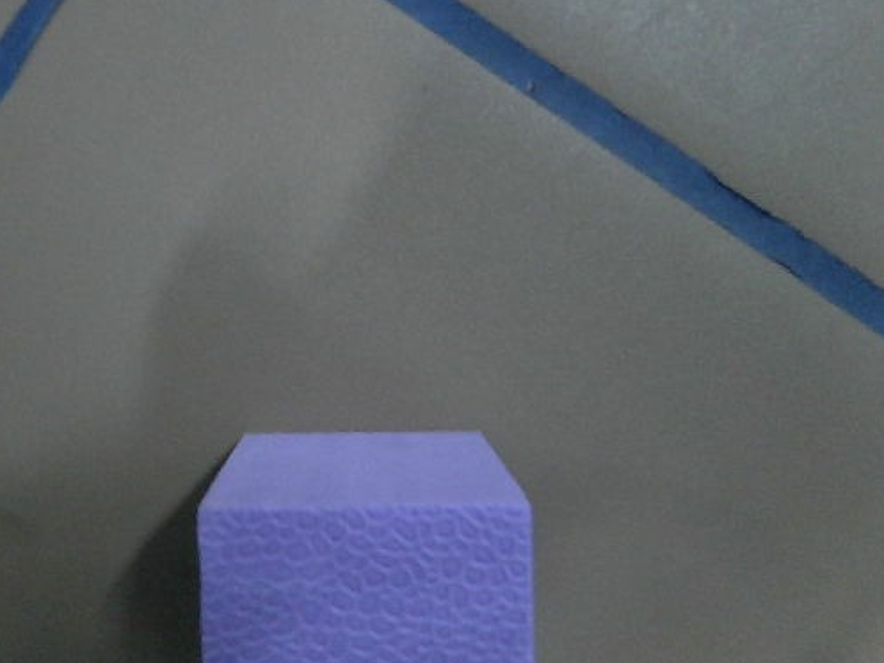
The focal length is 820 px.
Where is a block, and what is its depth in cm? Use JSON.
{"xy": [369, 569], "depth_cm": 14.7}
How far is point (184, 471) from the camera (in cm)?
21.2
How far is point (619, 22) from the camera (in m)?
0.203
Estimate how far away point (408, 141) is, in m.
0.207
